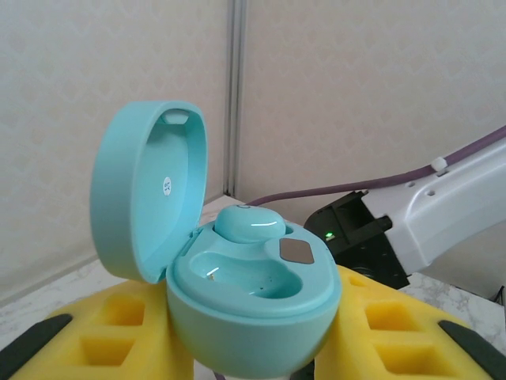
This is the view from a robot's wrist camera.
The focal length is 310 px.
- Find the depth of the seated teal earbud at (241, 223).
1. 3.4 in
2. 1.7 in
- 1.
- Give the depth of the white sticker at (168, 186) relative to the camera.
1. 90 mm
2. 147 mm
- 1.
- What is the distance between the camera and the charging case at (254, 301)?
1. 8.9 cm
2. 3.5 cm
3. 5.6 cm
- 3.
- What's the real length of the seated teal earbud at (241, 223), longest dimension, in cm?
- 2.1 cm
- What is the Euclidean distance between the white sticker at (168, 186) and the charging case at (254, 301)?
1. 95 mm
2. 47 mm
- 2.
